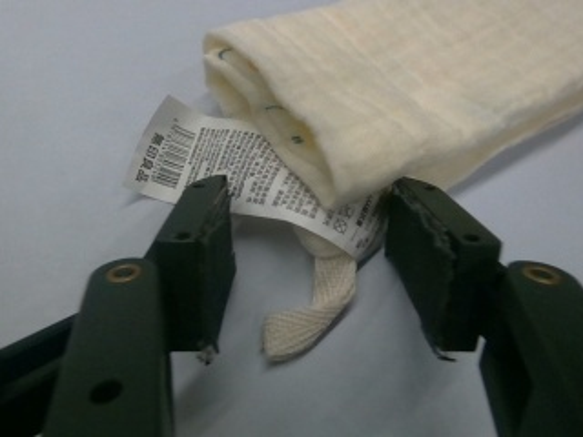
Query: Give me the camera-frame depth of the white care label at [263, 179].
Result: around 10.3 cm
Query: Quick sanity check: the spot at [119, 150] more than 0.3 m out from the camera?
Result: no
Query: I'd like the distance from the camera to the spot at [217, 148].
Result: around 11.1 cm
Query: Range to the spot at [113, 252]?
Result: around 11.0 cm
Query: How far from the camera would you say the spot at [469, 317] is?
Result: around 7.8 cm
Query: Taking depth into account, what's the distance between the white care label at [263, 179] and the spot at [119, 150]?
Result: around 5.4 cm
